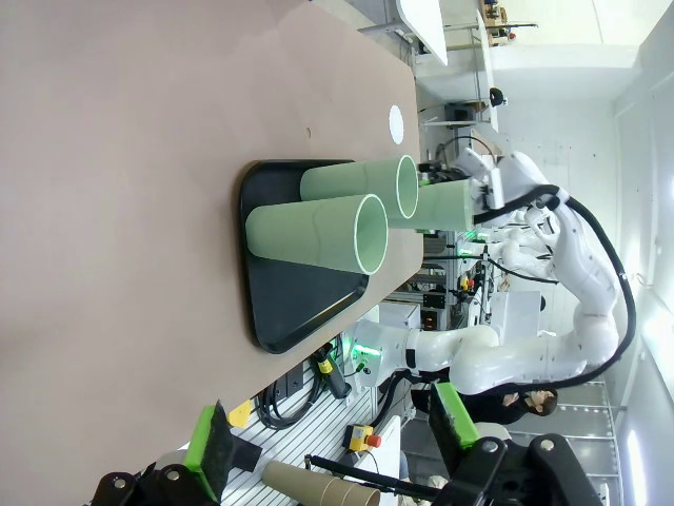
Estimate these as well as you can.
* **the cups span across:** 0.072 m.
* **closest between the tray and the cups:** The cups.
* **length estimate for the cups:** 0.171 m.
